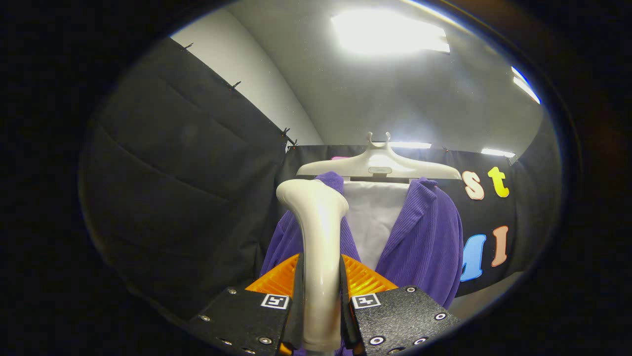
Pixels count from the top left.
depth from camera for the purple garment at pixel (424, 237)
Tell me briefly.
About 19.4 cm from the camera.

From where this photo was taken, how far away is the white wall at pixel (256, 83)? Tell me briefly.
It's about 129.1 cm away.

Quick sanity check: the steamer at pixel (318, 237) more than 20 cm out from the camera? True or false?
False

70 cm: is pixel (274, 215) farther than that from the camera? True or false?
True

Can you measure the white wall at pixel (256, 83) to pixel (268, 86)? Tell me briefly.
I'd say 22.9 cm.

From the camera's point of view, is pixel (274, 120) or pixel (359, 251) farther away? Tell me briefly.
Pixel (274, 120) is the farther one.

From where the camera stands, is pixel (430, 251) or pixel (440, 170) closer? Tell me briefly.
Pixel (430, 251) is nearer the lens.

